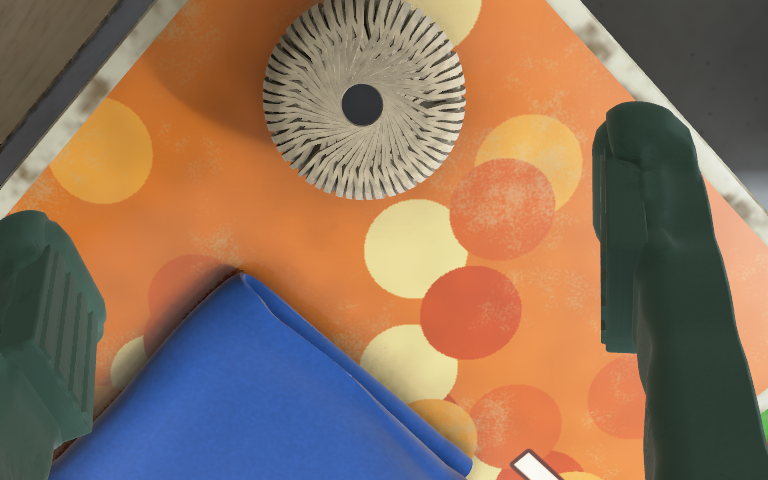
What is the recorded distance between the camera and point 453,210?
0.313 m

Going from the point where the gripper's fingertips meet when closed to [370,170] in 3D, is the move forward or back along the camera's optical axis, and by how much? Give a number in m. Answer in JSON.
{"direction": "forward", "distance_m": 0.102}

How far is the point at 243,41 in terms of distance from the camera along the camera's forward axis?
29.4 cm

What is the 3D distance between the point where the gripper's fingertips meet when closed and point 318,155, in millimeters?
104

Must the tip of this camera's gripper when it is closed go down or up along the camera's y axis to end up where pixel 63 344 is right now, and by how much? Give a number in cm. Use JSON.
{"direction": "down", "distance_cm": 2.2}

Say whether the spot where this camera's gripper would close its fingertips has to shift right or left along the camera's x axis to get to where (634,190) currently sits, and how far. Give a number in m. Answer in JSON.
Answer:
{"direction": "right", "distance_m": 0.049}

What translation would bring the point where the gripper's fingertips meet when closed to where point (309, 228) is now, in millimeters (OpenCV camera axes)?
(-25, -1, 182)

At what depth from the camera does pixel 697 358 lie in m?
0.077

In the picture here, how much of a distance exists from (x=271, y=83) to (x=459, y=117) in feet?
0.219

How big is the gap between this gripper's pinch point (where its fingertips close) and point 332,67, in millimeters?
106

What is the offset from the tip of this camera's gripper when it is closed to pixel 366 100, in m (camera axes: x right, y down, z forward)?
(0.004, -0.043, 0.095)

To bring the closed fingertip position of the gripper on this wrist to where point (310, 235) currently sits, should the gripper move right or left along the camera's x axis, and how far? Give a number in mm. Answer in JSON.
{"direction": "left", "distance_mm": 25}

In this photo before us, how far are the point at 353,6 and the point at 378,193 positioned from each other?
6.4 centimetres

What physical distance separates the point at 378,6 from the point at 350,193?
6.5cm

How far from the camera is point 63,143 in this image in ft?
1.008

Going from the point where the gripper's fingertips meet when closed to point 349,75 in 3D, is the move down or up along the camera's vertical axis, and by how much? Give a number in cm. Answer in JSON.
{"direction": "up", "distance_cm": 5.1}

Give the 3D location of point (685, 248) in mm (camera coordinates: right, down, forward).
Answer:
(42, 1, 93)

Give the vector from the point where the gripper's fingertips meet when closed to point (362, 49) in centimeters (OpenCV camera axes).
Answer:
(0.3, -5.9, 9.0)

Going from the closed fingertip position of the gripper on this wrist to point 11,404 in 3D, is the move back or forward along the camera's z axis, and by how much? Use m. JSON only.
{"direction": "back", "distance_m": 0.038}

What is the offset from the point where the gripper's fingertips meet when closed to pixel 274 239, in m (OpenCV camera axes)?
(-0.042, 0.004, 0.184)
